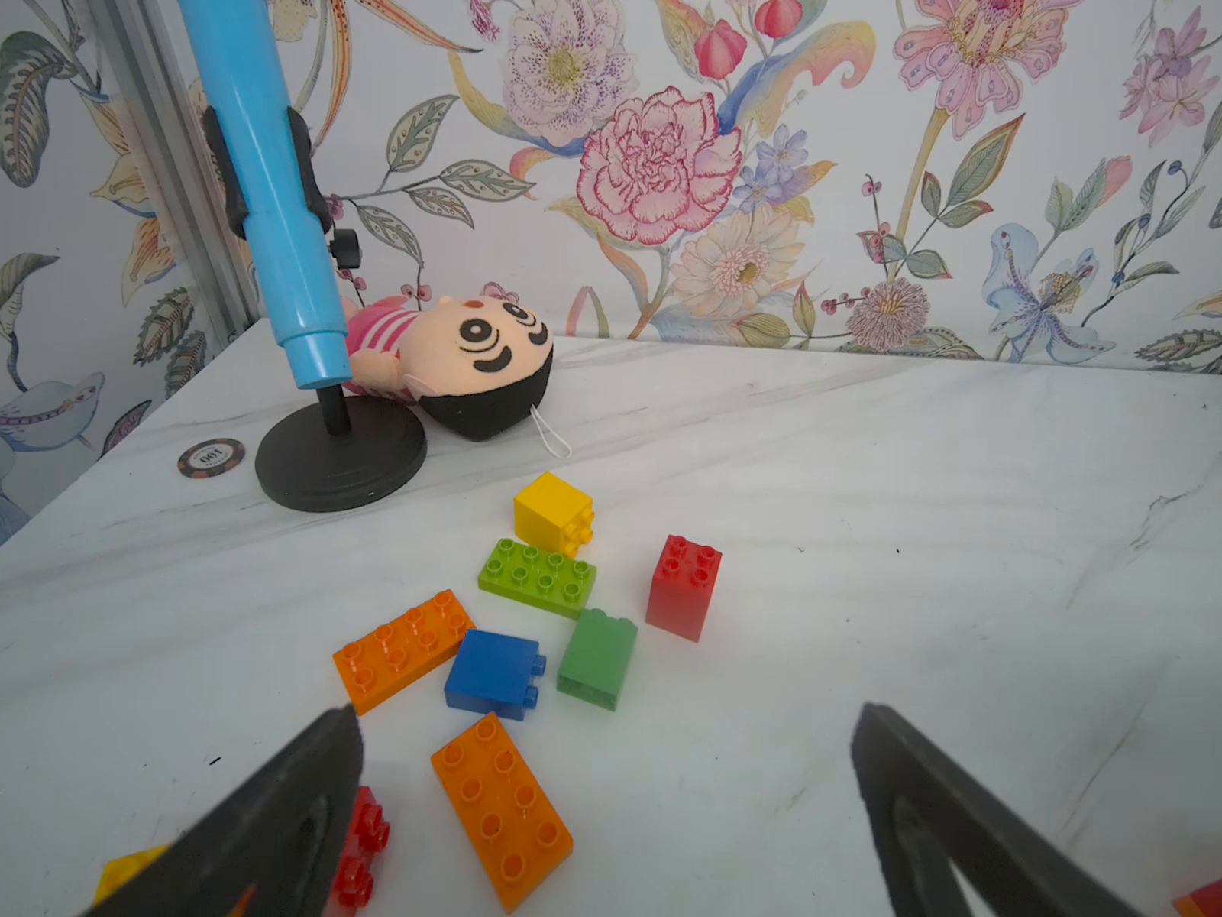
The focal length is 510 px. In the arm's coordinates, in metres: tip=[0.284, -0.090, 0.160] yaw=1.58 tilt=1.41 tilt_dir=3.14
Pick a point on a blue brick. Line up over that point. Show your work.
Blue brick: at (496, 666)
Where the gripper would land: below the picture
Error right in the picture ~ -0.043 m
Error up in the picture ~ 0.096 m
Picture right, in the arm's axes = (cos(yaw), sin(yaw)) = (cos(1.58), sin(1.58)) = (-0.009, 1.000)
Picture up, in the arm's axes = (-sin(yaw), cos(yaw)) = (-1.000, -0.009)
Move = error right * picture right + error up * picture up = -0.043 * (-0.009, 1.000) + 0.096 * (-1.000, -0.009) = (-0.096, -0.044) m
Target = tip + move = (0.284, -0.090) + (-0.096, -0.044) = (0.188, -0.134) m
Length of the move = sqrt((-0.096)**2 + (-0.044)**2) = 0.106 m
Lined up before moving (within 0.02 m)? 0.106 >= 0.02, so no
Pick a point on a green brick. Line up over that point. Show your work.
Green brick: at (527, 575)
Where the gripper would land: below the picture
Error right in the picture ~ -0.036 m
Error up in the picture ~ 0.150 m
Picture right, in the arm's axes = (cos(yaw), sin(yaw)) = (cos(1.58), sin(1.58)) = (-0.009, 1.000)
Picture up, in the arm's axes = (-sin(yaw), cos(yaw)) = (-1.000, -0.009)
Move = error right * picture right + error up * picture up = -0.036 * (-0.009, 1.000) + 0.150 * (-1.000, -0.009) = (-0.150, -0.037) m
Target = tip + move = (0.284, -0.090) + (-0.150, -0.037) = (0.134, -0.127) m
Length of the move = sqrt((-0.150)**2 + (-0.037)**2) = 0.154 m
Lined up before moving (within 0.02 m)? 0.154 >= 0.02, so no
